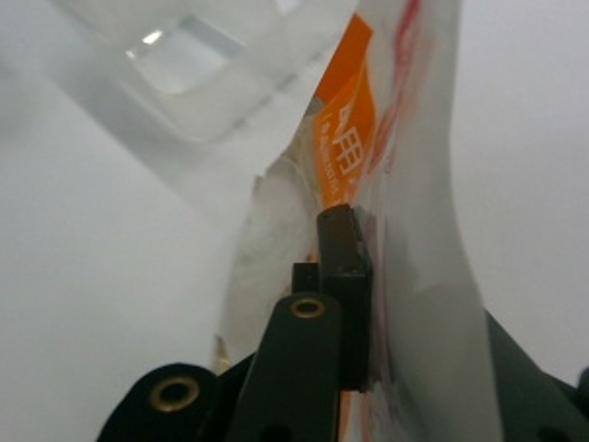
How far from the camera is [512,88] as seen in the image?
246mm

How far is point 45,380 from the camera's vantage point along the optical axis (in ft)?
0.737

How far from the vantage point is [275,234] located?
23.4cm

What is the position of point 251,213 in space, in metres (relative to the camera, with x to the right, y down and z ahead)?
(-0.024, -0.004, 0.244)

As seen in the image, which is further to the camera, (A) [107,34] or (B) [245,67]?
(A) [107,34]

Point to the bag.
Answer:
[345,145]

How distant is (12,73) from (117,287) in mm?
237

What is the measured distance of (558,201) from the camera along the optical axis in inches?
8.18

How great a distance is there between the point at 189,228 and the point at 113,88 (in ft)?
0.477

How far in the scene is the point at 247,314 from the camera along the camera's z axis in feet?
0.714

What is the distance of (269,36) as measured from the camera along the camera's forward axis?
0.828 ft

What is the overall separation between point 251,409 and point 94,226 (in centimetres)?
24.2

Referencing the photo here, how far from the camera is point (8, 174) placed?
0.302m

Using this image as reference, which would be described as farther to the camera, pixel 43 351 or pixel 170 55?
pixel 170 55

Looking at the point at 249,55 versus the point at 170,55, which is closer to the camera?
the point at 249,55

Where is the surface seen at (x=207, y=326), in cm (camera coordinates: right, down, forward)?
(-4.4, 5.4, 21.9)

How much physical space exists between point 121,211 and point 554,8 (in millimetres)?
308

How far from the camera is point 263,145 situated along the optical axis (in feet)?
0.868
